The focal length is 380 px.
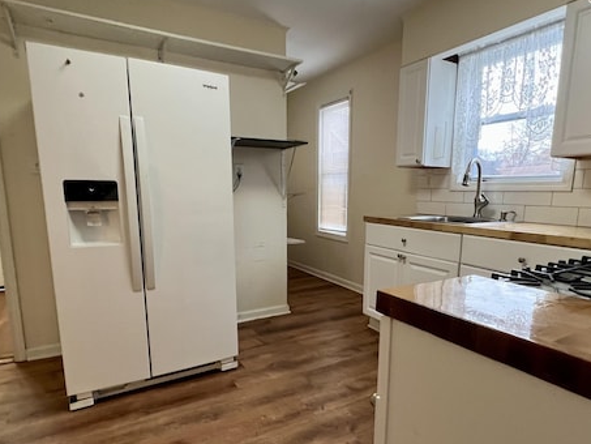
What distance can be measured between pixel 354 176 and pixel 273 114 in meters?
1.30

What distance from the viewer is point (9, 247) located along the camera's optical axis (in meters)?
2.59

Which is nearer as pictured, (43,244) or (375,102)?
(43,244)

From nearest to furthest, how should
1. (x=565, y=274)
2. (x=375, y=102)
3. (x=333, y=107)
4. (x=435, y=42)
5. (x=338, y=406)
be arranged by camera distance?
(x=565, y=274) < (x=338, y=406) < (x=435, y=42) < (x=375, y=102) < (x=333, y=107)

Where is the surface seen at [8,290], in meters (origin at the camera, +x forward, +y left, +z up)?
(2.60, 1.86, -0.46)

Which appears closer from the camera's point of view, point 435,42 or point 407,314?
point 407,314

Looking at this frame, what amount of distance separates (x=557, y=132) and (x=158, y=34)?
99.1 inches

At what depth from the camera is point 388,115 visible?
3.74 meters

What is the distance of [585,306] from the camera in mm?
564

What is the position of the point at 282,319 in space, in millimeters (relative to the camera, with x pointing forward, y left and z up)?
(3337, 105, -887)

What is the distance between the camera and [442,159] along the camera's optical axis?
2.93 m

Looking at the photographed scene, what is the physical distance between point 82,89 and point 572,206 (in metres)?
2.71

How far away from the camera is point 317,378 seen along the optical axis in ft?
7.41

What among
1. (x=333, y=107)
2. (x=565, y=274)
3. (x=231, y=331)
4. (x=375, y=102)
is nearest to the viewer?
(x=565, y=274)

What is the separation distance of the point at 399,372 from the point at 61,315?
190cm

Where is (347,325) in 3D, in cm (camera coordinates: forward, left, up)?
(314, -46, -90)

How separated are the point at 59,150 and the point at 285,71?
6.44ft

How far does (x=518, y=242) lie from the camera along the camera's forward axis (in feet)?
5.75

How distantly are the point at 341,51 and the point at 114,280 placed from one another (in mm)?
3123

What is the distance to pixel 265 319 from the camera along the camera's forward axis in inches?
132

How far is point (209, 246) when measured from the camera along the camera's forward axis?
7.51ft

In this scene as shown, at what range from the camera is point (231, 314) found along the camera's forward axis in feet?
7.83

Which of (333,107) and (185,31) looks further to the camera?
(333,107)
